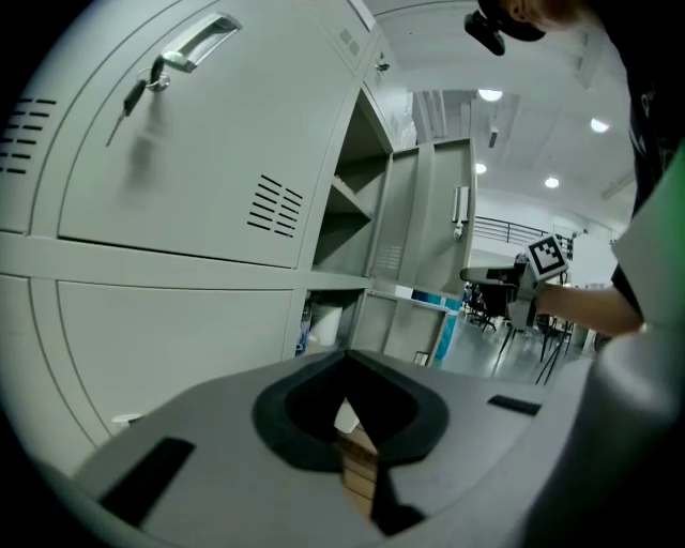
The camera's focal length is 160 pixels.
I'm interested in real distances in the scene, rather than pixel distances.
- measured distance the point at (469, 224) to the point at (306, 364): 43.0 cm.
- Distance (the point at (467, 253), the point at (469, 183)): 18.4 cm.
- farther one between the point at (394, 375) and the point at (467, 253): The point at (467, 253).
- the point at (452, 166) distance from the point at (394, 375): 51.8 cm.
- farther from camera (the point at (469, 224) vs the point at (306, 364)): The point at (469, 224).
